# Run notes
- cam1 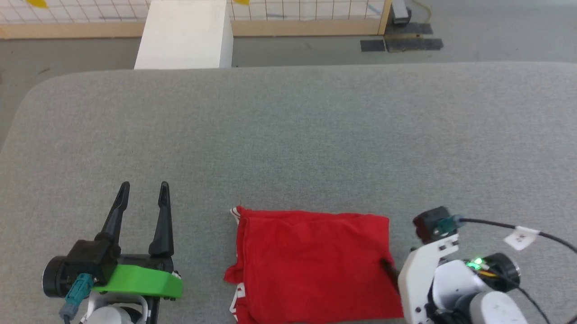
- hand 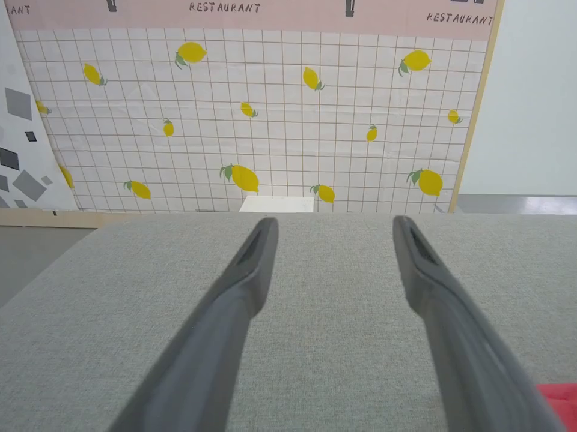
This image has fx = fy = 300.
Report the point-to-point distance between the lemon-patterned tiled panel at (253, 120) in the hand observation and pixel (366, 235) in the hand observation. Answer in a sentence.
distance from the lemon-patterned tiled panel at (253, 120) in the hand observation to pixel (366, 235) in the hand observation is roughly 23.7 in
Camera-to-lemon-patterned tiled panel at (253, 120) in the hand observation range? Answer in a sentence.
The lemon-patterned tiled panel at (253, 120) in the hand observation appears at a camera distance of 33.6 in.
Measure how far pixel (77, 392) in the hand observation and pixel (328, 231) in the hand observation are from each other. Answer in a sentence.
The distance separating pixel (77, 392) in the hand observation and pixel (328, 231) in the hand observation is roughly 11.1 in.
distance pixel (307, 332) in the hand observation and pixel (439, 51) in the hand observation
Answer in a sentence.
The Euclidean distance from pixel (307, 332) in the hand observation to pixel (439, 51) in the hand observation measures 31.6 in.
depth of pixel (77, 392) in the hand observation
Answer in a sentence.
The z-distance from the camera to pixel (77, 392) in the hand observation is 8.8 in.
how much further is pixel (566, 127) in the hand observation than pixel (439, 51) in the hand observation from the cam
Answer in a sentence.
The depth of pixel (566, 127) in the hand observation exceeds that of pixel (439, 51) in the hand observation by 8.7 in.
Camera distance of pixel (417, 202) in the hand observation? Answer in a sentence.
Pixel (417, 202) in the hand observation has a depth from the camera of 36.9 in.
